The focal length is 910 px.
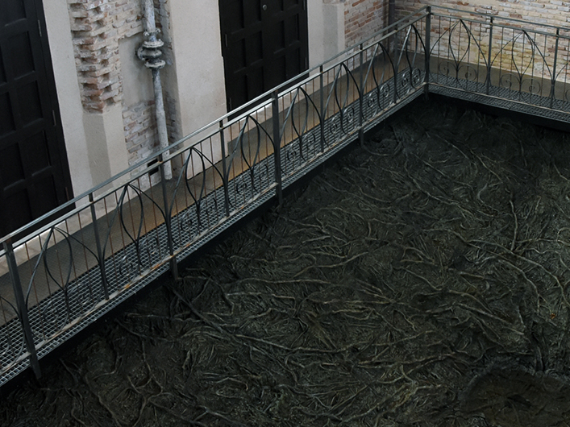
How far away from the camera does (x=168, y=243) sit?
6933 millimetres

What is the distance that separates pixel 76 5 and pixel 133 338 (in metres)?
2.75

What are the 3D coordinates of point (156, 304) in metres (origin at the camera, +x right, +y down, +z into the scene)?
(-0.93, 0.66, 6.72)

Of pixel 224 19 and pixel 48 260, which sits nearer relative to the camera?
pixel 48 260

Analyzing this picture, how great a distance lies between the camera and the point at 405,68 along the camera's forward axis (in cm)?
1030

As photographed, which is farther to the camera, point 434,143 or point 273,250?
point 434,143

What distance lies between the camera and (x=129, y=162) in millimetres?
8211

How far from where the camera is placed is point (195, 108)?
8512 millimetres

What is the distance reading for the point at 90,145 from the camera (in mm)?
7877

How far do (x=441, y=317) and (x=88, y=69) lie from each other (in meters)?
3.48

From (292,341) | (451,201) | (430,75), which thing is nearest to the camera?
(292,341)

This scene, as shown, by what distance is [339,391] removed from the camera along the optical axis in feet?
20.2

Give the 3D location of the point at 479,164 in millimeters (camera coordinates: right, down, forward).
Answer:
(1835, -460, 8516)

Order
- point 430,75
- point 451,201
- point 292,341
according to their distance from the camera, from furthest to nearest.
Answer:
point 430,75, point 451,201, point 292,341

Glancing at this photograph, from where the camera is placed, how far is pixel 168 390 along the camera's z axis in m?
6.09

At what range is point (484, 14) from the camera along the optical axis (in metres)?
10.1

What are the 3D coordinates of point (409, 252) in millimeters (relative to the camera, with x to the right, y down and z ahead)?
(1028, 321, 7469)

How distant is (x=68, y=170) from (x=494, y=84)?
183 inches

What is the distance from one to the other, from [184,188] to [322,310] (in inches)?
82.9

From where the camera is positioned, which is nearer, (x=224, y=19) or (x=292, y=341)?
(x=292, y=341)

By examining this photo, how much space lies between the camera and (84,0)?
23.8 ft

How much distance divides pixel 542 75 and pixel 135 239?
210 inches

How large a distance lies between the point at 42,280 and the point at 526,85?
19.0 ft
